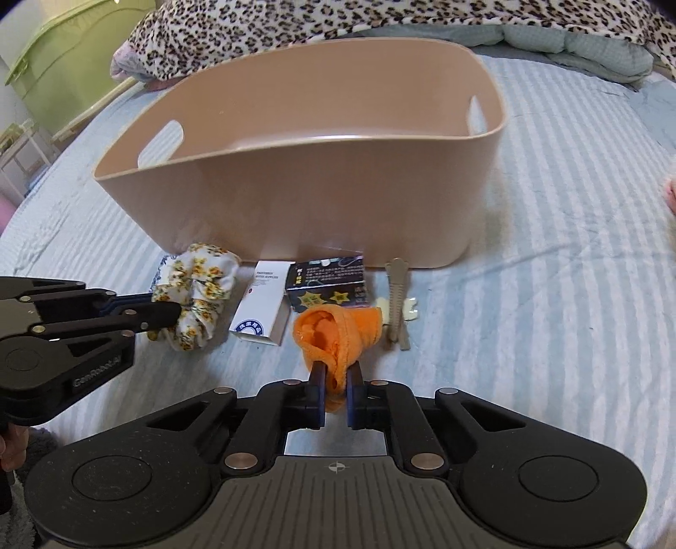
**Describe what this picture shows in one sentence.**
Black robotic grippers hold a floral scrunchie and an orange cloth in front of a beige plastic bin and a few small items on a striped bed.

**The tan plastic bin near <295, 181> — depth?**
about 15.0 cm

**Checking: how far is point <573, 381> from my camera right now?**
about 14.8 cm

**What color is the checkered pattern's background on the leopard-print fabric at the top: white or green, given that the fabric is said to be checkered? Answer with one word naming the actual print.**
Leopard

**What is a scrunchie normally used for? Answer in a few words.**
Tying back hair

**Estimate the distance between the camera and the point near <397, 304>.**
about 19.3 cm

